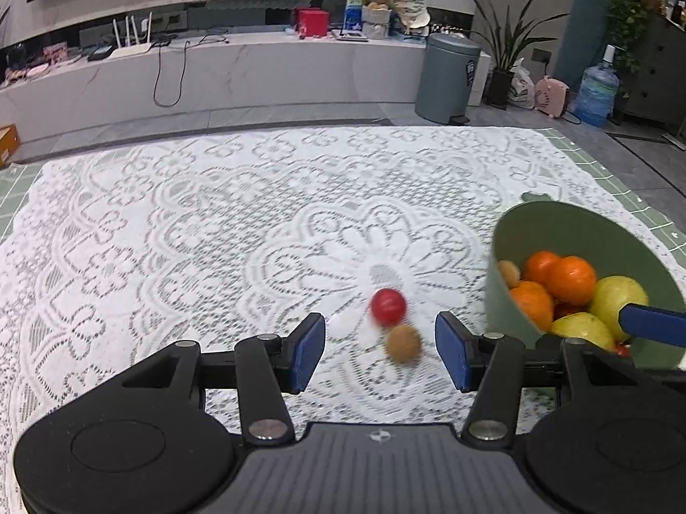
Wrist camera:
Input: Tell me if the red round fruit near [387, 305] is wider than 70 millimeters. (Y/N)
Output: N
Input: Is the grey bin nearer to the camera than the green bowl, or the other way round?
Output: green bowl
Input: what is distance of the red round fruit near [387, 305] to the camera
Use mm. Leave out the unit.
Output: 292
